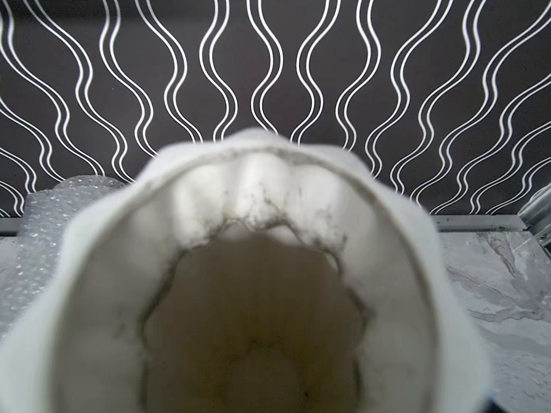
Distance from the fingertips to the bubble wrap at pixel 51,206: 10.4 in.
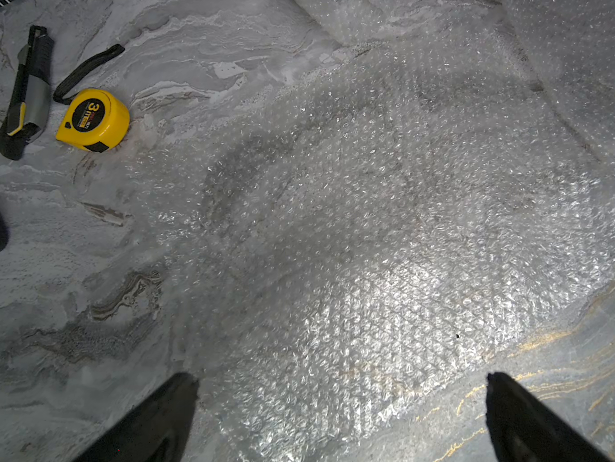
Distance from the fingertips to the bubble wrap at pixel 387,221: 8.1 in.
